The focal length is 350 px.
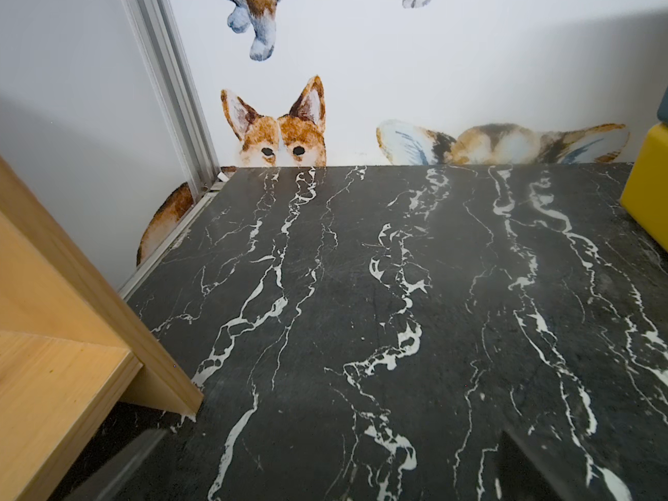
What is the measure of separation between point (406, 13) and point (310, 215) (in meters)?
0.229

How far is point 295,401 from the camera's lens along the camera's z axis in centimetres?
21.4

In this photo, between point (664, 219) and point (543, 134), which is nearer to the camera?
point (664, 219)

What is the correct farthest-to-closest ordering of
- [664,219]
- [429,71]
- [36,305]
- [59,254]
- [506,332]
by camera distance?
[429,71] → [664,219] → [506,332] → [36,305] → [59,254]

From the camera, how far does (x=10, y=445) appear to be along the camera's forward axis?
0.428 feet

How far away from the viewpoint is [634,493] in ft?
0.526

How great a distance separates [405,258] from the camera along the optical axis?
306mm

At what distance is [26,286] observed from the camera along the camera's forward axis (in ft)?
0.458

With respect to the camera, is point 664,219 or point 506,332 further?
point 664,219

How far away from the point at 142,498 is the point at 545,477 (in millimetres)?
87

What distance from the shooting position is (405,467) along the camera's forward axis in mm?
179

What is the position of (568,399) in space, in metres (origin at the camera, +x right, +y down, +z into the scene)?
(0.134, 0.080, 0.196)

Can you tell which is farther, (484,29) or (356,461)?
(484,29)

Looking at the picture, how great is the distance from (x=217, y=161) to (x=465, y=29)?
1.188 ft

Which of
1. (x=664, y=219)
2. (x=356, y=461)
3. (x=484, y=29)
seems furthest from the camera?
(x=484, y=29)

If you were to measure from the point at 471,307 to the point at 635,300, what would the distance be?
0.113 m

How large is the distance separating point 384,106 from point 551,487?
42.2 centimetres

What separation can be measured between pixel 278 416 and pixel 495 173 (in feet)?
1.136

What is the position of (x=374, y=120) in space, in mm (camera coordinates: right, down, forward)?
(52, -157, 448)

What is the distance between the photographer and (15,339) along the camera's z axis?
17.2 centimetres

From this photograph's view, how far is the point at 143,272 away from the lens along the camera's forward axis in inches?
13.50

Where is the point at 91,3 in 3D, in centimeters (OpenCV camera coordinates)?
(-22.5, -21.6, 32.5)

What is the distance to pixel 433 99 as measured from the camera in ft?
1.377
